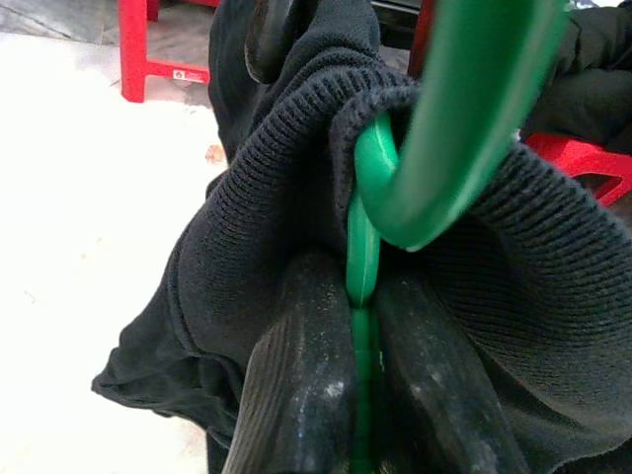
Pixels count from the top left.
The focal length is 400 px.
From the camera's point of view, is pixel (x=165, y=434) more than 1.7 meters away? Format: JSON -> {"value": false}
What distance is pixel (x=321, y=107) from the camera at? In m, please. Format: JSON -> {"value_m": 0.068}
Guess how far pixel (x=57, y=78) is from the lens. In m, please. Format: JSON -> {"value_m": 0.986}
Estimate the camera's range to pixel (x=300, y=204). In m, please. Format: JSON -> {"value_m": 0.081}
Quick one: pixel (x=121, y=51) or pixel (x=404, y=337), which is farther out from the camera? Format: JSON -> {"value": "pixel (x=121, y=51)"}
Give me the range from the camera to pixel (x=158, y=102). In m, please. Format: JSON -> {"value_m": 1.026}
Measure the straight-line distance from pixel (x=121, y=51) to pixel (x=300, y=204). In m, please. Format: JSON -> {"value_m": 1.021}
